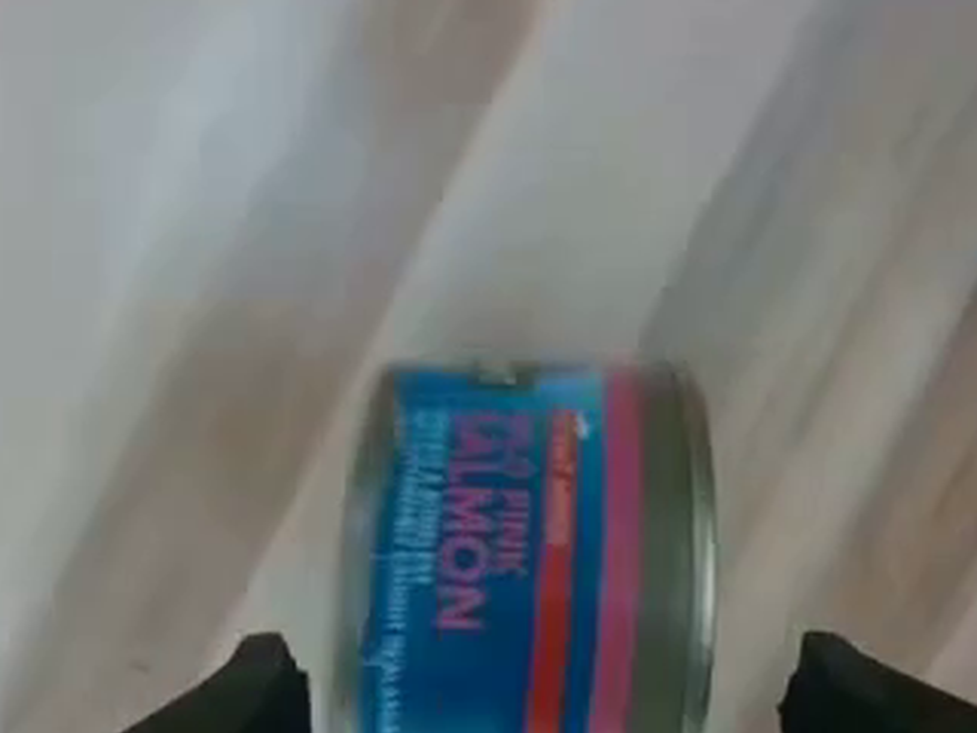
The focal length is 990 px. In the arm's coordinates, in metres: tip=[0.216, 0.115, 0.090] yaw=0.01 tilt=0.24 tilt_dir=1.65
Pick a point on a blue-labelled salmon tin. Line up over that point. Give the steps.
Blue-labelled salmon tin: at (535, 645)
Spot straight below the gripper: (539, 674)
Error right in the picture ≈ 0.000 m
Error up in the picture ≈ 0.003 m
Picture right, in the arm's axes = (cos(yaw), sin(yaw)) = (cos(0.01), sin(0.01)) = (1.000, 0.010)
Picture up, in the arm's axes = (-sin(yaw), cos(yaw)) = (-0.010, 1.000)
Move = error right × picture right + error up × picture up = 0.000 × (1.000, 0.010) + 0.003 × (-0.010, 1.000) = (0.000, 0.003) m
New position = tip + move = (0.216, 0.115) + (0.000, 0.003) = (0.216, 0.118) m
Length of the move = √(0.000² + 0.003²) = 0.003 m
Lined up to begin with (within 0.02 m)? 0.003 < 0.02, so yes
